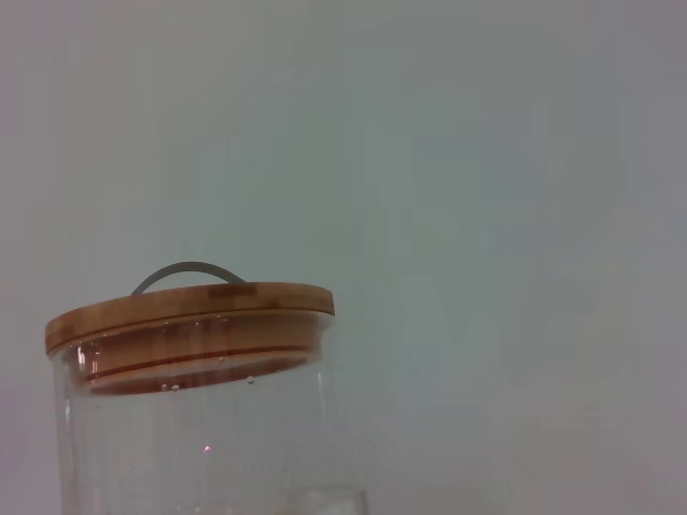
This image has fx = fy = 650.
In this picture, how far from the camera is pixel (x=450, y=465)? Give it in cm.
52.1 centimeters
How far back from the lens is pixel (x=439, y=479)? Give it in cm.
52.2 centimeters
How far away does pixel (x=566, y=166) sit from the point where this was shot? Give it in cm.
52.5 centimeters
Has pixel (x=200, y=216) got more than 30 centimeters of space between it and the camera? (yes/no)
yes
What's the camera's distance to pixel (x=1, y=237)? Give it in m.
0.614 meters
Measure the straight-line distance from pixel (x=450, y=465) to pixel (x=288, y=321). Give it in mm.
259 millimeters
